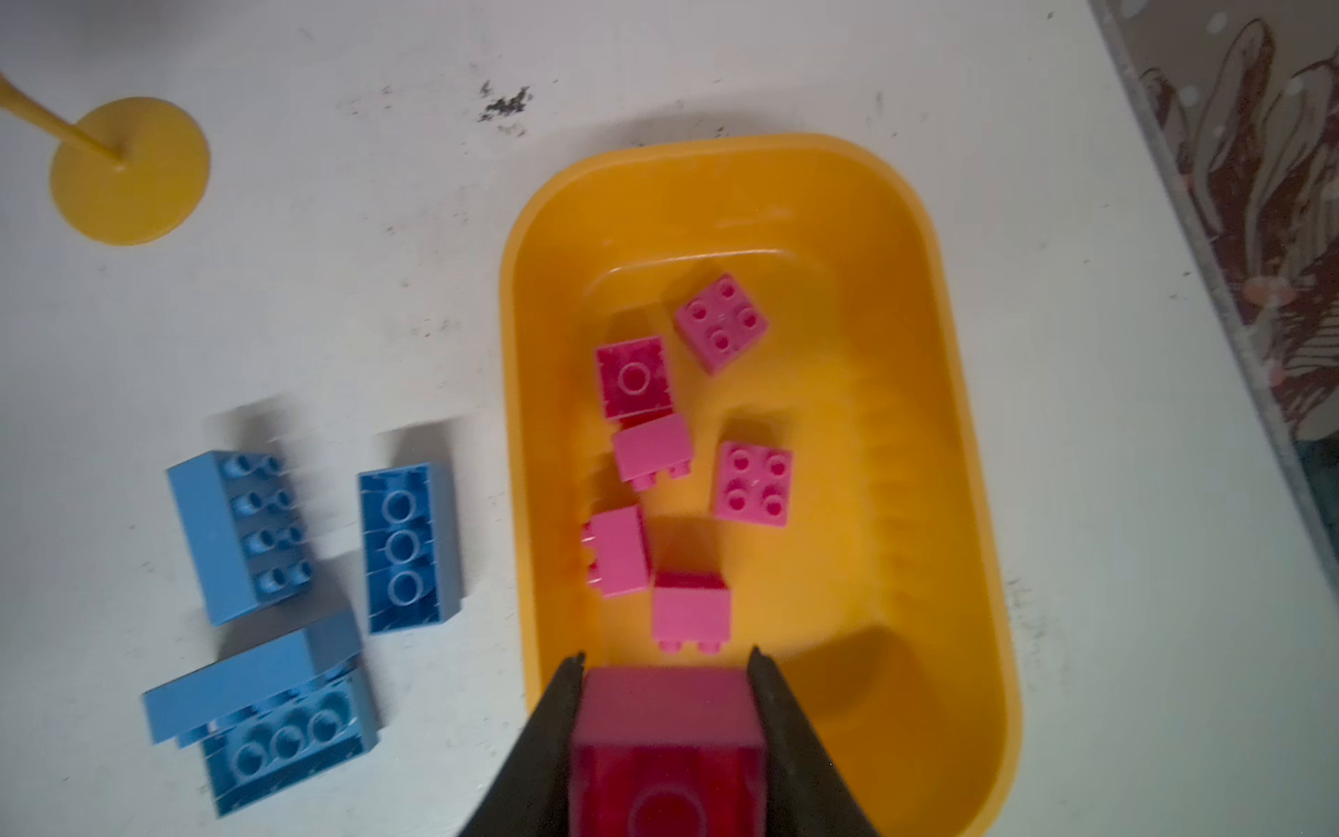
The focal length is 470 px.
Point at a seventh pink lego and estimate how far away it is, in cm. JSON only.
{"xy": [666, 735], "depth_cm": 6.8}
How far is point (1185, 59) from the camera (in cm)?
28.5
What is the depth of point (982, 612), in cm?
16.4
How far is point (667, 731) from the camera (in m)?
0.069
